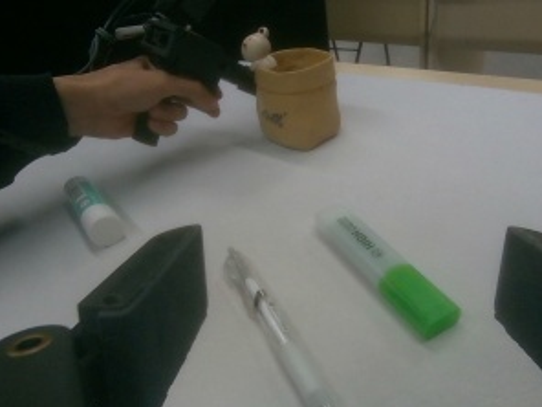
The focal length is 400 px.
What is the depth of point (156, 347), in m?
0.07
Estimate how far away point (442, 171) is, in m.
0.32
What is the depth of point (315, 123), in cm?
36.8
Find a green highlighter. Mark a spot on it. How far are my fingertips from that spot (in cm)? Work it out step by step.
Where the fingertips would meet: at (345, 243), depth ≈ 11.2 cm
Green highlighter: at (385, 272), depth ≈ 22.3 cm
Forward = object depth − fingertip depth = 22.3 − 11.2 = 11.1 cm
Right of the fingertips ≈ 3.1 cm
Down from the fingertips ≈ 2.3 cm
Distance = √(forward² + right² + down²) = √(11.1² + 3.1² + 2.3²) = 11.8 cm
